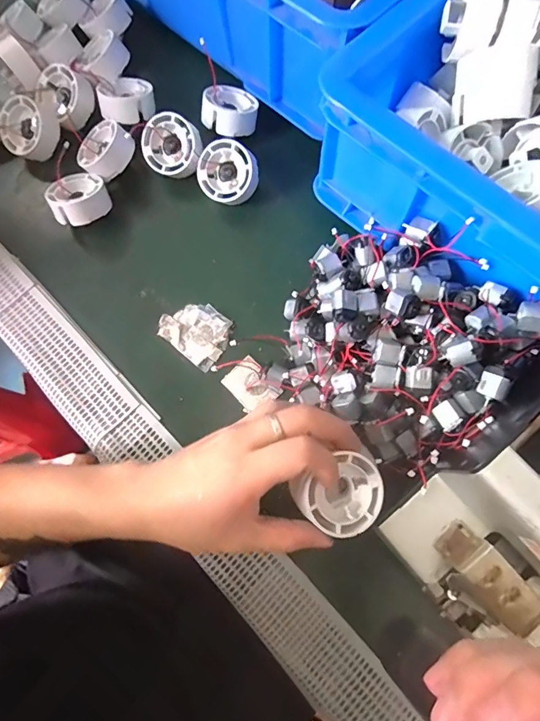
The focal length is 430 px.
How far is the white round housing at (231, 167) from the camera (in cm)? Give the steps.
Opposite edges: (227, 138), (227, 205)
True size ≈ 6.5 cm
Apparent size = 205 - 138 = 67 px
Depth = focal length · true size / apparent size = 430 · 6.5 / 67 = 41.7 cm
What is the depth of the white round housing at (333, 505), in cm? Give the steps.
Opposite edges: (305, 518), (379, 471)
True size ≈ 6.0 cm
Apparent size = √((379 - 305)² + (518 - 471)²) = 88 px
Depth = focal length · true size / apparent size = 430 · 6.0 / 88 = 29.3 cm
